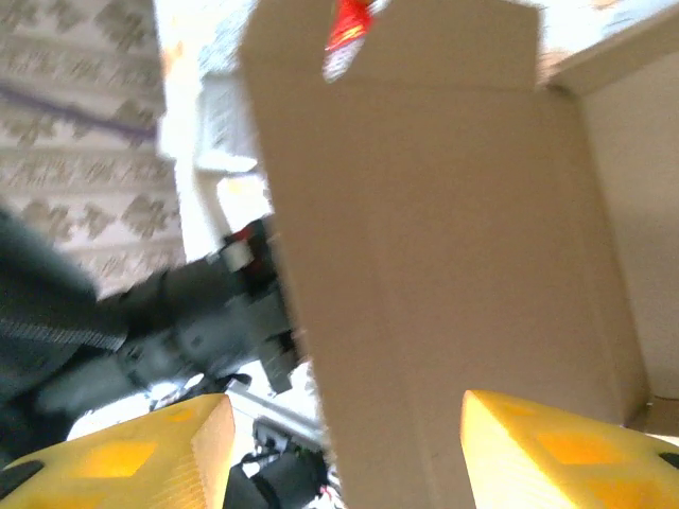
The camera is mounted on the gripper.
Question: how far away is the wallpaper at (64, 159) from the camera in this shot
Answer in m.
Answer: ~0.566m

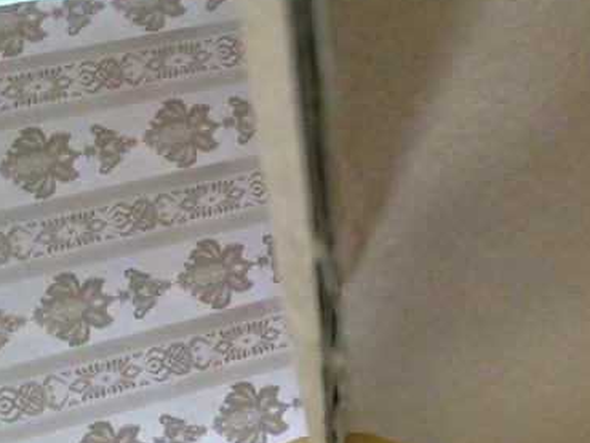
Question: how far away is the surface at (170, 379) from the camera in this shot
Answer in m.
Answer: ~0.592m

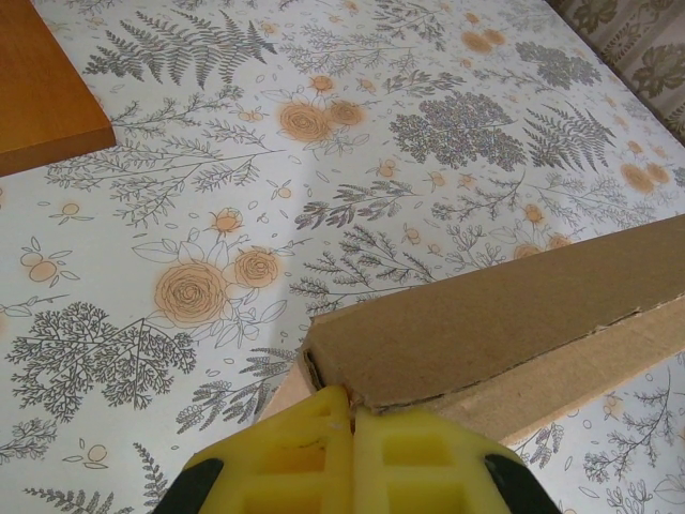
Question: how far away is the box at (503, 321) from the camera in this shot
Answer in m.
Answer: ~0.122m

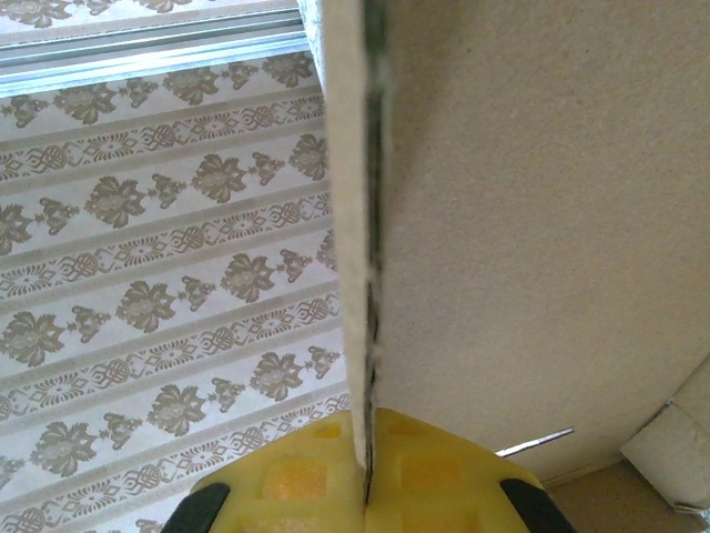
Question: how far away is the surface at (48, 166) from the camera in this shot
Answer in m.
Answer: ~0.542m

